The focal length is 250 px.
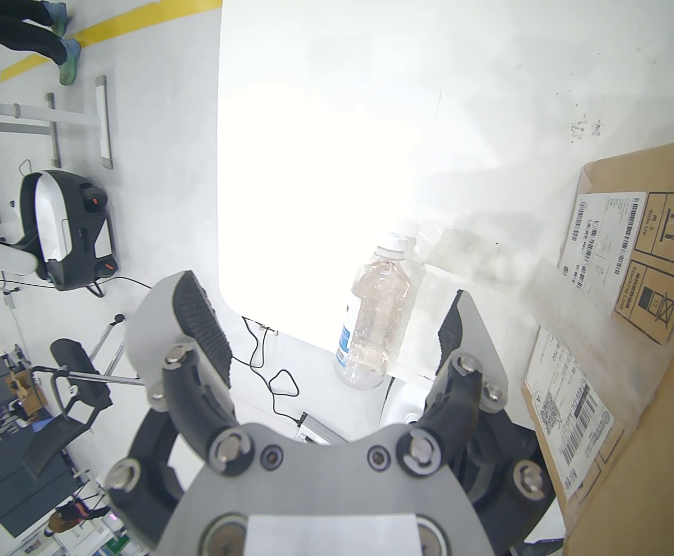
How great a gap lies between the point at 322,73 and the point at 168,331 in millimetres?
307

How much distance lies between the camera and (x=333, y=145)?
0.935 feet

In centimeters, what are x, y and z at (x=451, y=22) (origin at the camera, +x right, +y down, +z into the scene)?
(11.2, -23.5, 21.0)

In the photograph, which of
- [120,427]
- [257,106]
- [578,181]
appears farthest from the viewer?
[120,427]

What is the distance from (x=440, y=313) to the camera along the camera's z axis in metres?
0.29

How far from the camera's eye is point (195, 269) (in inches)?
51.80

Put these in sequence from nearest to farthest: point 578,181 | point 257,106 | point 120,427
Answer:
point 578,181 → point 257,106 → point 120,427

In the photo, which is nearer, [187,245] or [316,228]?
[316,228]

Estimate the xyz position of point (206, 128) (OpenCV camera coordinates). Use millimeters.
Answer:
(-531, -659, 1064)

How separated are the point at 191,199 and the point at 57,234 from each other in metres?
0.77

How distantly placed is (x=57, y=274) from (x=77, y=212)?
354mm

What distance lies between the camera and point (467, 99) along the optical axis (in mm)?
224

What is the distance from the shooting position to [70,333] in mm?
2112

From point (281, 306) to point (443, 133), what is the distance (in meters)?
0.29

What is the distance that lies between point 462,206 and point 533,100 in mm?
105

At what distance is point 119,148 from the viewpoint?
1.30 m

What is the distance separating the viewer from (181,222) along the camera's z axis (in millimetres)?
1266

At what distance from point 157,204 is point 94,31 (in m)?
1.02

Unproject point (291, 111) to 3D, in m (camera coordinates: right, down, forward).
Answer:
(-0.043, -0.200, 0.293)

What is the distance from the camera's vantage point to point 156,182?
125.3 cm

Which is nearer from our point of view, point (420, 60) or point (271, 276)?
point (420, 60)

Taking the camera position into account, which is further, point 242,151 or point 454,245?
point 242,151

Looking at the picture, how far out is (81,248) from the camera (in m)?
1.34
